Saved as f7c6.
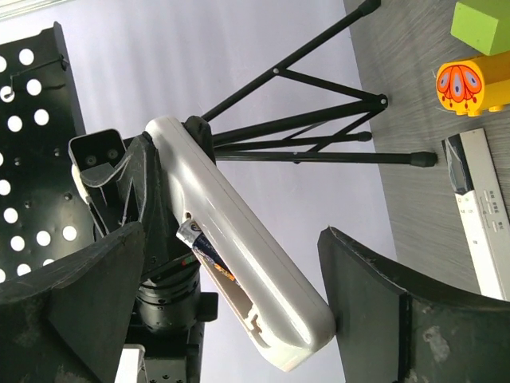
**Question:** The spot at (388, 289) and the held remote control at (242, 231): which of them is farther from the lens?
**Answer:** the held remote control at (242, 231)

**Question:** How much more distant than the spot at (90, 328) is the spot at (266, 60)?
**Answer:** 0.601 m

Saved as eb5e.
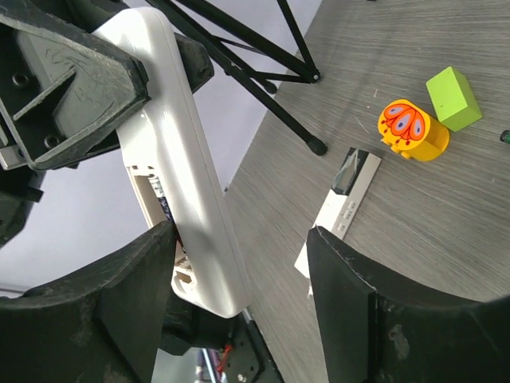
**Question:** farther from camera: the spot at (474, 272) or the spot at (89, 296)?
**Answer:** the spot at (474, 272)

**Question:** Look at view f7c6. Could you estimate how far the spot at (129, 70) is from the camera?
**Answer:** 0.709 m

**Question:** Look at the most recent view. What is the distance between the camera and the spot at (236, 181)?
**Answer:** 0.651 m

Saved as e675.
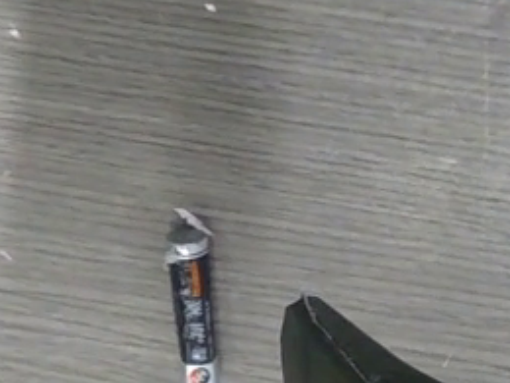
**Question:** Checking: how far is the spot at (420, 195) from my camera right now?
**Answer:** 0.204 m

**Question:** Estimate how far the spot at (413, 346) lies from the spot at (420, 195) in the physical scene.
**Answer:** 0.040 m

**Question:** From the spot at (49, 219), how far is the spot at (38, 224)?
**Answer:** 0.003 m

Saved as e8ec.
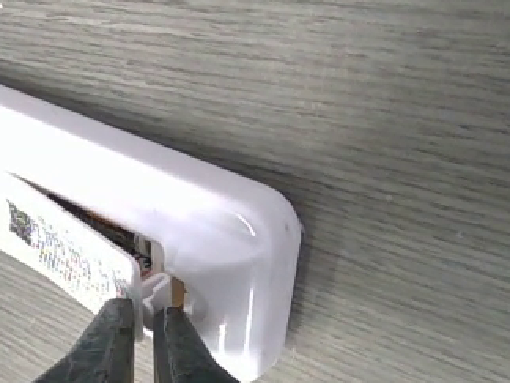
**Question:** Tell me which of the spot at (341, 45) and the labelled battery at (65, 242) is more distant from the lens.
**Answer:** the labelled battery at (65, 242)

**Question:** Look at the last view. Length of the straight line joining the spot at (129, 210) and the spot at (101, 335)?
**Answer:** 0.044 m

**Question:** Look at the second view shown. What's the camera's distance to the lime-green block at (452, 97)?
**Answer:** 0.297 m

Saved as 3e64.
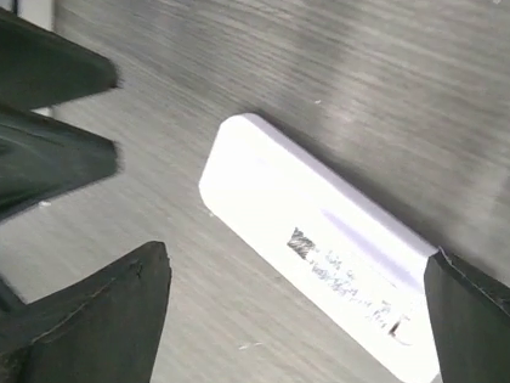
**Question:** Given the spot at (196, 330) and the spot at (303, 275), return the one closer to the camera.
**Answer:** the spot at (303, 275)

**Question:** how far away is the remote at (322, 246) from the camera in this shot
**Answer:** 0.202 m

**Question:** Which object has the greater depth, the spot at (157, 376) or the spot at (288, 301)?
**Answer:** the spot at (157, 376)

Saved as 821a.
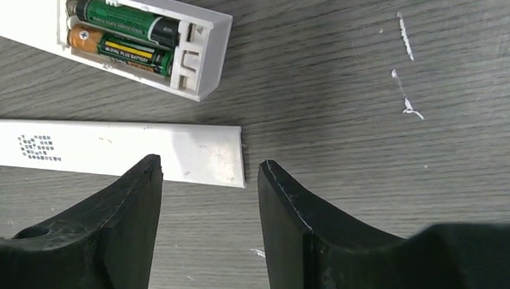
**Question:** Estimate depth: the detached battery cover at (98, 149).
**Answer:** 0.184 m

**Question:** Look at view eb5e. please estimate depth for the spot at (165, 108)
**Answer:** 0.122 m

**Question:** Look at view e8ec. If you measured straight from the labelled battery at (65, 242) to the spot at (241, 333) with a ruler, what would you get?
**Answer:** 0.049 m

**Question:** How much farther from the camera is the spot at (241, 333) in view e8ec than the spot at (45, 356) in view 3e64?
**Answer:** 0.062 m

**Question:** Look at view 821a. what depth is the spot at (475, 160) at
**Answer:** 0.141 m

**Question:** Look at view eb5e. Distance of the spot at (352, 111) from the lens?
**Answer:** 0.437 m

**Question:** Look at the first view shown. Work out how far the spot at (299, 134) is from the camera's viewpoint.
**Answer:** 0.568 m

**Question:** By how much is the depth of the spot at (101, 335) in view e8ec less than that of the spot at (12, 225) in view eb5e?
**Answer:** 0.154 m

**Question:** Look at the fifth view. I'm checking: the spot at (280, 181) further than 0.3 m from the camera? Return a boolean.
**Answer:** false

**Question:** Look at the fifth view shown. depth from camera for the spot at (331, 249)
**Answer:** 0.200 m

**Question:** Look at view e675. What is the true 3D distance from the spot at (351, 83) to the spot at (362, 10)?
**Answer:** 0.016 m

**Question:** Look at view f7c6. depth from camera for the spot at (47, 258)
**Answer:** 0.496 m

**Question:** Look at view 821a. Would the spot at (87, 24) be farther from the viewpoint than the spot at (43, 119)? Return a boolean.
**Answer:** false

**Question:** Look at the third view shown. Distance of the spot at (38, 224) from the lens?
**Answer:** 0.205 m

